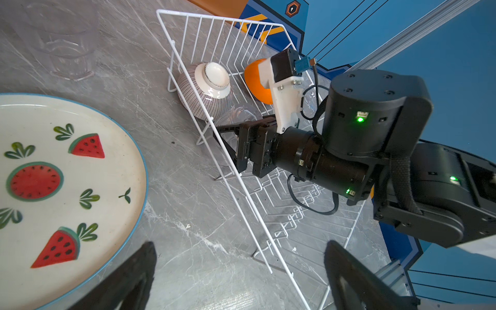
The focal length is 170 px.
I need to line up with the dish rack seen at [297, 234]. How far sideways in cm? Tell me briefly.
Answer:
Best guess: 13.4 cm right.
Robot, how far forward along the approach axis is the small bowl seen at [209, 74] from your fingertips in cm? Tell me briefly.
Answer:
About 26.2 cm, forward only.
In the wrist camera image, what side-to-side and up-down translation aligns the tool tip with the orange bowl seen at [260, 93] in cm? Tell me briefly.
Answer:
5.2 cm right and 1.8 cm up should do it.
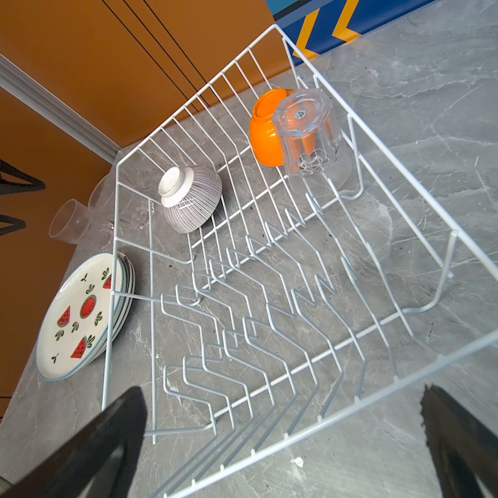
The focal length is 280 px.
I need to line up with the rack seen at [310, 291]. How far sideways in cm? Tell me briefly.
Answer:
Best guess: 3.5 cm right.
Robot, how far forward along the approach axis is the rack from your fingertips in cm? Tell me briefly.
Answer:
About 20.5 cm, forward only.
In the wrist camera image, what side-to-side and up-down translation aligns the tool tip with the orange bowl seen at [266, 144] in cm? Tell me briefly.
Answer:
1.9 cm left and 2.4 cm up should do it.
